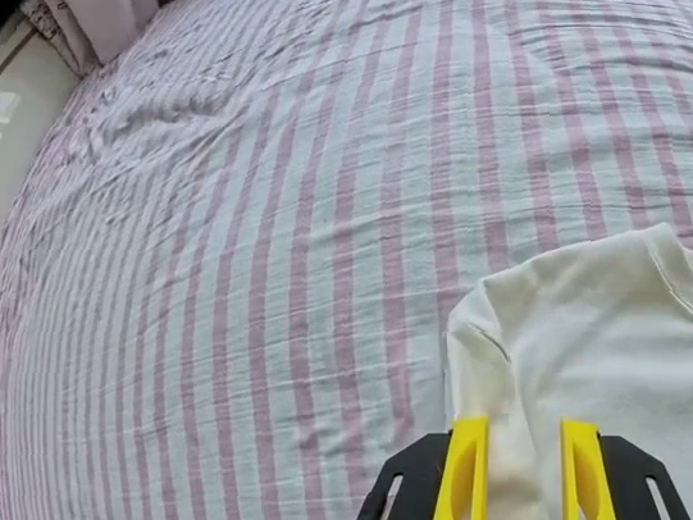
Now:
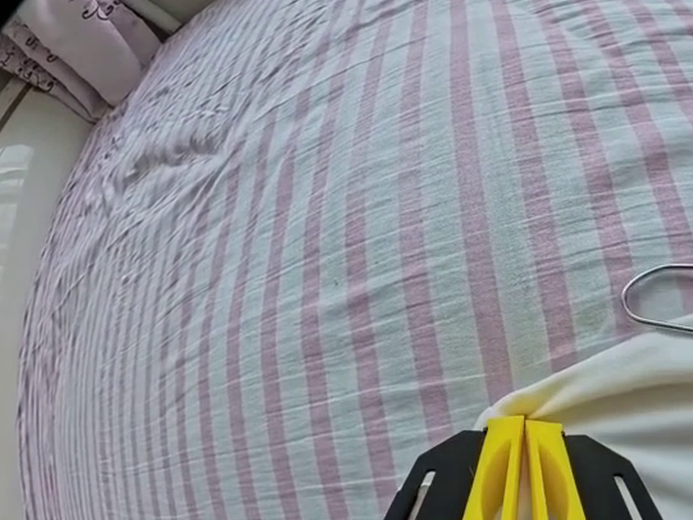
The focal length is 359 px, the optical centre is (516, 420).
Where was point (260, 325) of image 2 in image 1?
[253, 251]
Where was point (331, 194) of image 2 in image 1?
[327, 155]
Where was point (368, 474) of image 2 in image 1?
[334, 369]
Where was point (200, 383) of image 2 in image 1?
[187, 300]
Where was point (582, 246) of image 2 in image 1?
[519, 206]
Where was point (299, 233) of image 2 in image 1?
[296, 182]
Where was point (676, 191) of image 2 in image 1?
[593, 177]
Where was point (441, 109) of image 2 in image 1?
[424, 101]
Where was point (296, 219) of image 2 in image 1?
[294, 171]
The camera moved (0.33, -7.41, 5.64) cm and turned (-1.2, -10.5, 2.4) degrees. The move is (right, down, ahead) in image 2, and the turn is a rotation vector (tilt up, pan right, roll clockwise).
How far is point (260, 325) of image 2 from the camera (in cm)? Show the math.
In image 1: (253, 251)
Lens distortion: too large to triangulate
Depth: about 22.5 cm
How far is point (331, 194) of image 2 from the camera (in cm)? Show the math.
In image 1: (327, 155)
Lens distortion: too large to triangulate
Depth: about 21.8 cm
